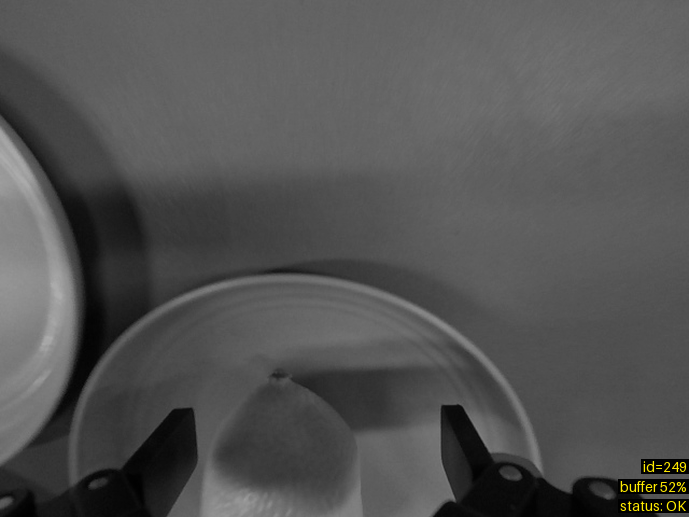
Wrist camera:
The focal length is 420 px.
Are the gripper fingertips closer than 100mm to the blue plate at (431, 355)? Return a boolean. true
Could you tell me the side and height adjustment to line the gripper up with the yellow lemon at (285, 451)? left: 10mm / down: 1mm
